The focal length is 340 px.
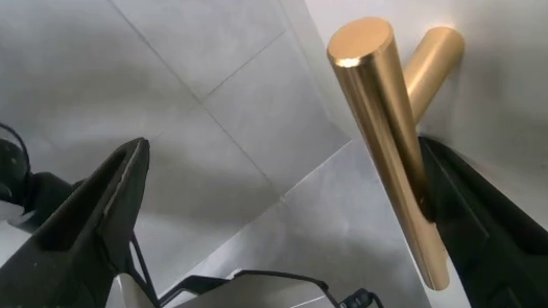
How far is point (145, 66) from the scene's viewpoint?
2.070ft

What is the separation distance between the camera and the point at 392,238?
2.566 ft

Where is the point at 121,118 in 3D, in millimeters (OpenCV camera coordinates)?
(-311, -72, 677)

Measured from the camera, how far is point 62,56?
1.886 ft

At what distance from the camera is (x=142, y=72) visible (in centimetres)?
63.5

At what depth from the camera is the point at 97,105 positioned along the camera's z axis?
64.5 centimetres

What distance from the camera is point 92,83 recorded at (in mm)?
615

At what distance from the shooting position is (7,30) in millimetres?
524

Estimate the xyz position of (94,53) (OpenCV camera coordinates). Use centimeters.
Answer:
(-31.8, -17.8, 58.6)

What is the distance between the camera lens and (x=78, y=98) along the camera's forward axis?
0.62m

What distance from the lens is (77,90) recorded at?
61.6 cm

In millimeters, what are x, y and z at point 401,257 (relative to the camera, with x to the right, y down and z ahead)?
(277, 226, 755)
